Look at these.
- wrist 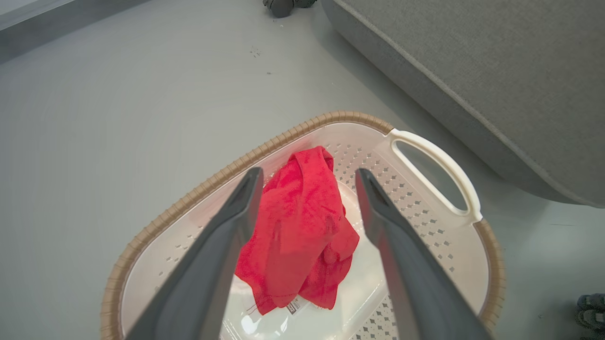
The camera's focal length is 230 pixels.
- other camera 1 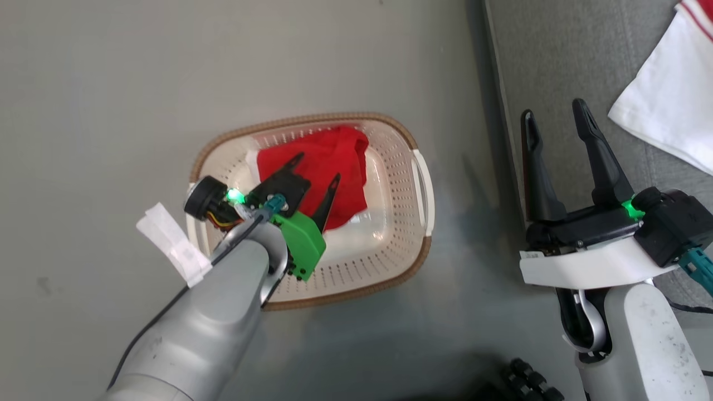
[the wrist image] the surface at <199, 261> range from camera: 6.5cm
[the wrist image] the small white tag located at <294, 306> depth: 29.7cm
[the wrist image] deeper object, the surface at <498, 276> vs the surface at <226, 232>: the surface at <498, 276>
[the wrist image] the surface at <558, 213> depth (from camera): 40.3cm
